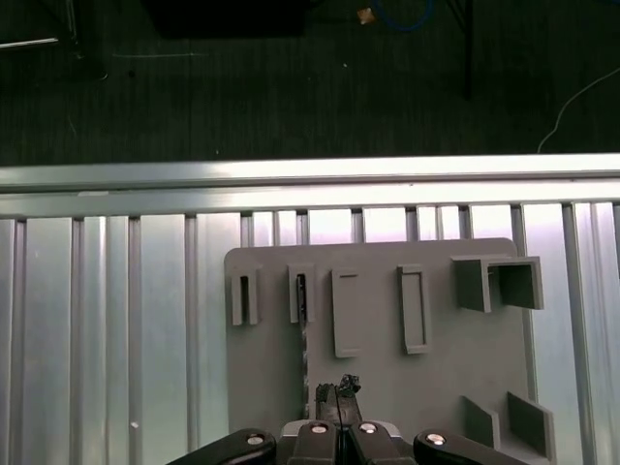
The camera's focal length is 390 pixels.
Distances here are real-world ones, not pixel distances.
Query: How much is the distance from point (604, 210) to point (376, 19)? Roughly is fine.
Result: 110 cm.
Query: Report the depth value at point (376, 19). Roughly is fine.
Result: 118 cm.
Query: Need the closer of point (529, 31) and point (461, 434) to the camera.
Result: Point (461, 434).
